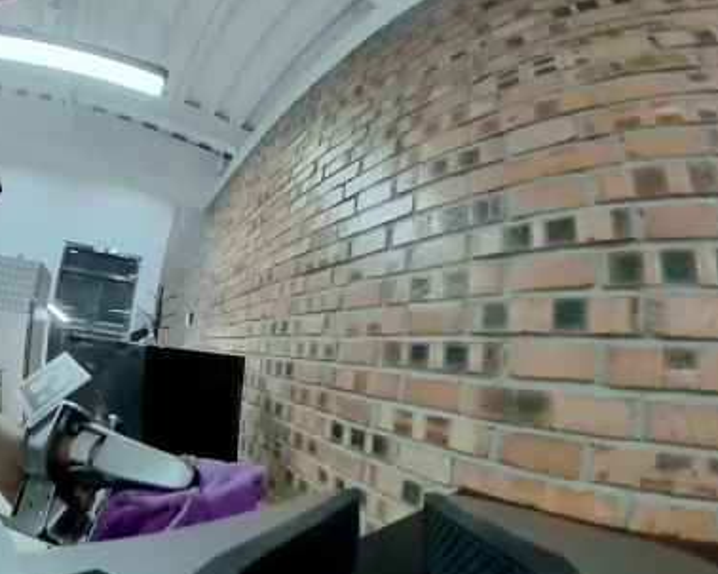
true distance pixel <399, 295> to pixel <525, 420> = 315 millimetres.
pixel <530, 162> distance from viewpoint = 417 millimetres.
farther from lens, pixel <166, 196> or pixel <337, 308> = Pixel <166, 196>.
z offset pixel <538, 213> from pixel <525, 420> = 72 millimetres.
